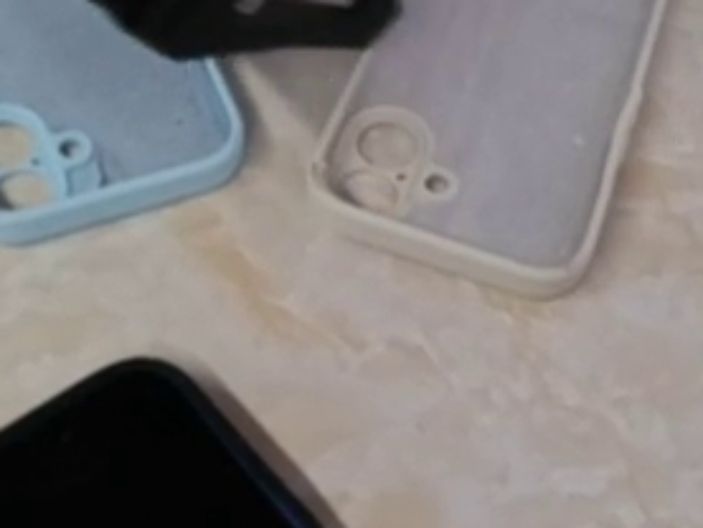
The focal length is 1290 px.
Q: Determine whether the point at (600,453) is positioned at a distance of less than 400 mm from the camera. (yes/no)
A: yes
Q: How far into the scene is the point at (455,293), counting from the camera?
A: roughly 321 mm
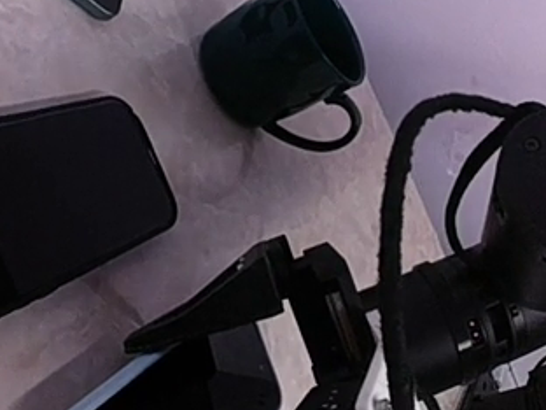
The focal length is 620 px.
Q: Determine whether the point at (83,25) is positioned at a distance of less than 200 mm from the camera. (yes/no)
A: no
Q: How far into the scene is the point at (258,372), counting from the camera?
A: roughly 331 mm
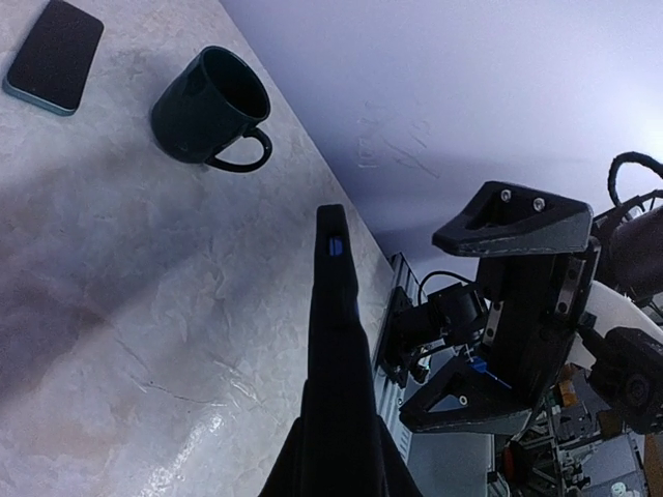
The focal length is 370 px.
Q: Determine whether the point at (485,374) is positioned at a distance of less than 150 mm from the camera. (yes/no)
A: no
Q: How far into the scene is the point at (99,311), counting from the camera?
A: roughly 203 mm
